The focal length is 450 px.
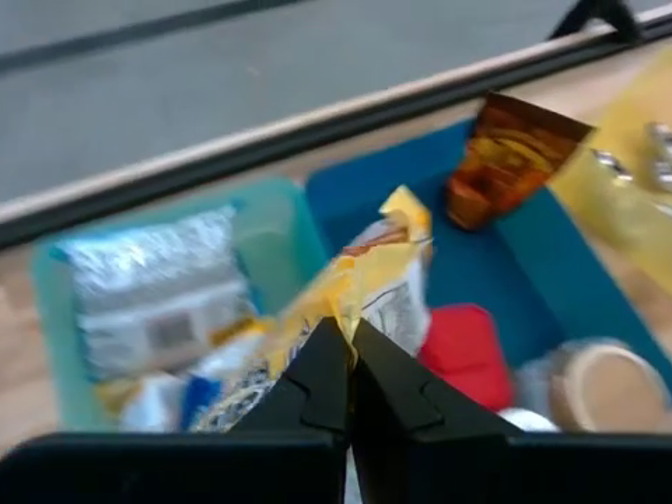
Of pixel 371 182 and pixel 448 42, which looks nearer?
pixel 371 182

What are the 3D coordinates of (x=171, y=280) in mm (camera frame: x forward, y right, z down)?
(291, -108, 19)

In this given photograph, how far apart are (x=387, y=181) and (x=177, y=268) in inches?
7.86

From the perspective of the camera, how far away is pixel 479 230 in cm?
41.9

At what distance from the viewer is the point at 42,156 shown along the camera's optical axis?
4.189 feet

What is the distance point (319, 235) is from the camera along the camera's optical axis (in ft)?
1.03

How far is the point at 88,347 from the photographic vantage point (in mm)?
276

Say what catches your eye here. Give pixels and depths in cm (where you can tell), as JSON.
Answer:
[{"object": "packet", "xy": [375, 280]}, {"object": "brown pouch", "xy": [508, 154], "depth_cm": 35.2}]

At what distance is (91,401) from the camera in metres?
0.28

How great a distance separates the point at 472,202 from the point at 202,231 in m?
0.23

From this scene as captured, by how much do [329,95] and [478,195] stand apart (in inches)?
48.37

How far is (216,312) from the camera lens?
30.7 centimetres

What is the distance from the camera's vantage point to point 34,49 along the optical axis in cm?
142.2

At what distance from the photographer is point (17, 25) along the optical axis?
144.9cm

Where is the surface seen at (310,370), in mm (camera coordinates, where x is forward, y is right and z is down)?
(76, -4, 20)

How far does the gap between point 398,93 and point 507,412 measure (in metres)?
0.31

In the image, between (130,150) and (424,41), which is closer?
(130,150)

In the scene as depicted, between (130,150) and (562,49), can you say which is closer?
(562,49)
